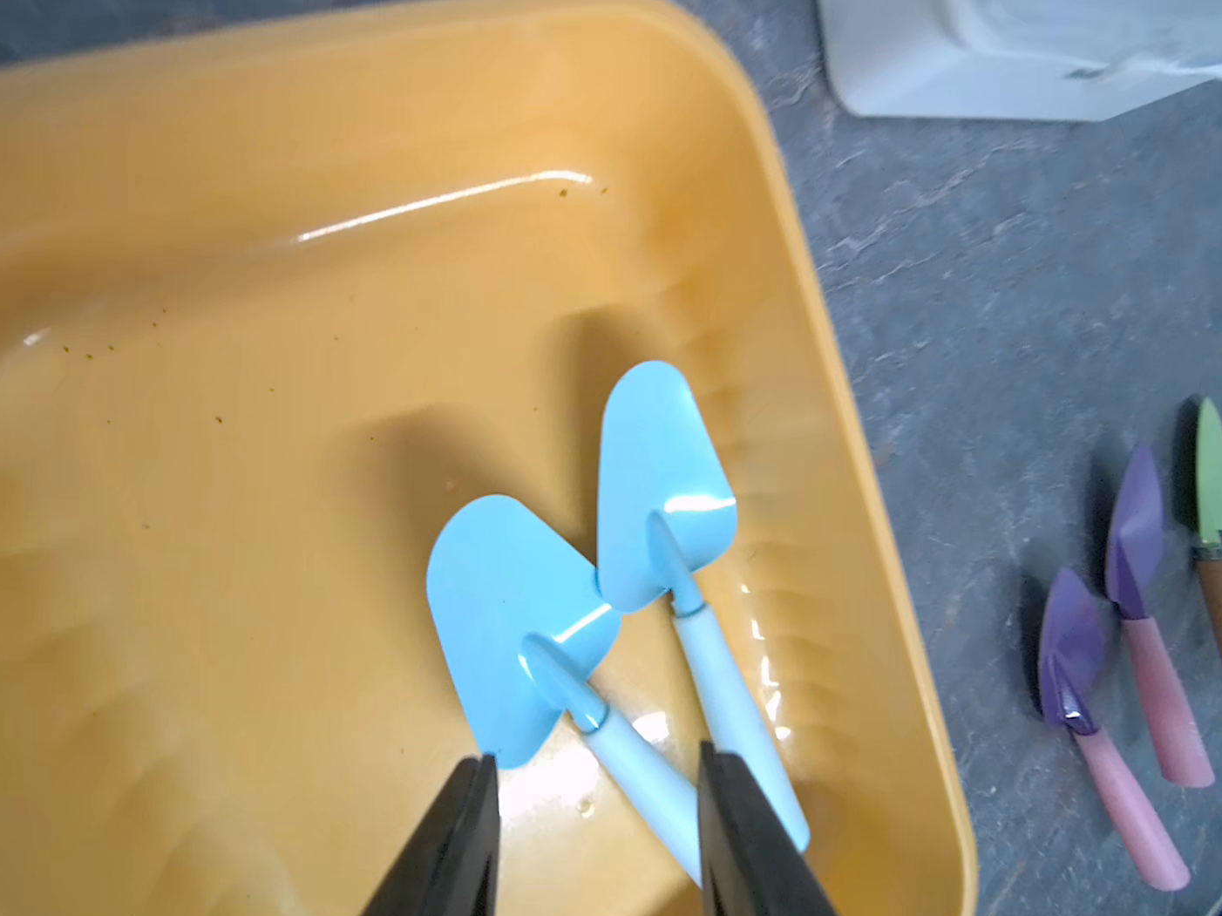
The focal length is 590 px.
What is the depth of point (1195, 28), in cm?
26.3
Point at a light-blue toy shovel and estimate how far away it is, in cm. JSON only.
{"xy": [665, 492], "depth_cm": 24.3}
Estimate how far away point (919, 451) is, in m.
0.324
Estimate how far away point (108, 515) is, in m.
0.169
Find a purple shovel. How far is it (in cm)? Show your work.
Location: (1136, 521)
Edge pixels: (1122, 482), (1179, 784)
Size in the image = sqrt((1179 - 1122)^2 + (784 - 482)^2) = 307 px
Actual size: about 19.1 cm
Depth = focal length * actual size / size in the image = 590 * 19.1 / 307 = 36.7 cm
